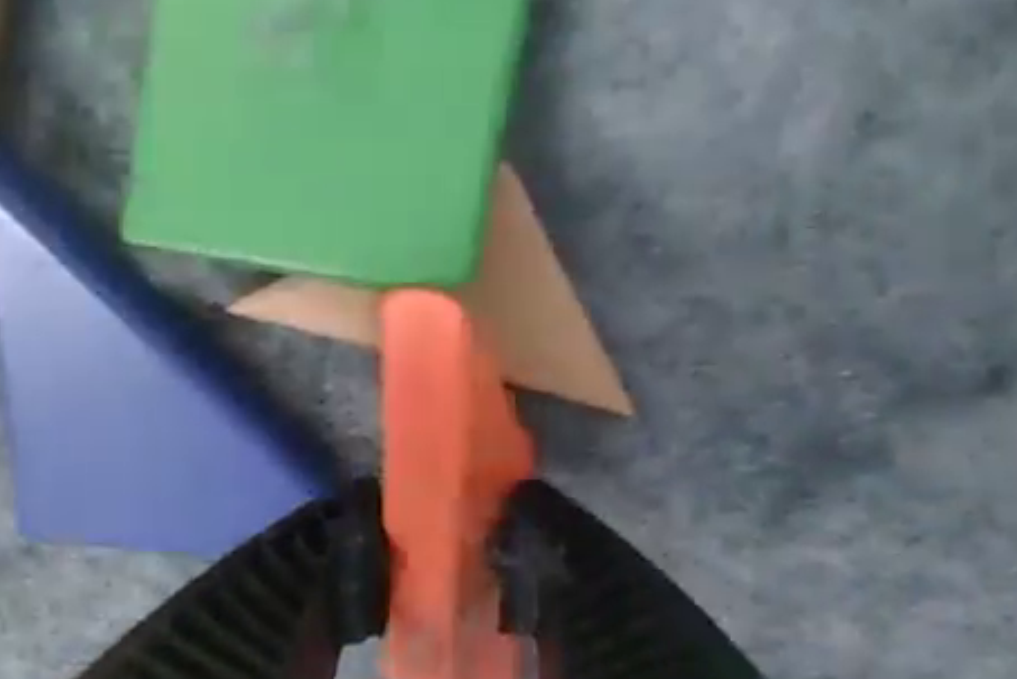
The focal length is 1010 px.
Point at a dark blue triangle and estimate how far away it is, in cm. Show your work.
Position in the image: (119, 400)
Edges: (12, 473), (178, 301)
Size in the image = sqrt((178 - 12)^2 + (473 - 301)^2) = 239 px
Real size: about 2.8 cm
Distance = focal length * real size / size in the image = 1010 * 2.8 / 239 = 11.8 cm
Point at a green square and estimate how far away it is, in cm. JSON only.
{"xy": [328, 86], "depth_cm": 9.9}
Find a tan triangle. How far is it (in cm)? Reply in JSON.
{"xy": [554, 352], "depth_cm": 11.5}
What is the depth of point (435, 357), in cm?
10.4
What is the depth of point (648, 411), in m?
0.124
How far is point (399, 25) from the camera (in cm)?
9.7
